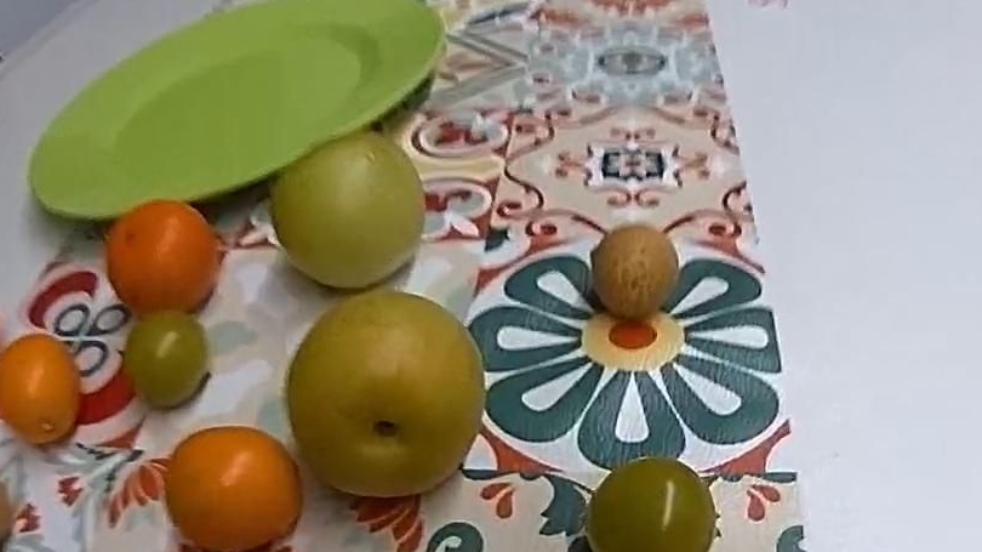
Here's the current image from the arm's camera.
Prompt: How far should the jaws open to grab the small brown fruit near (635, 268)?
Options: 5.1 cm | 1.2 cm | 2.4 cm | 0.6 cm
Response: 2.4 cm

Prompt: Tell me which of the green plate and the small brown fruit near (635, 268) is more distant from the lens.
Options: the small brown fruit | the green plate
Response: the green plate

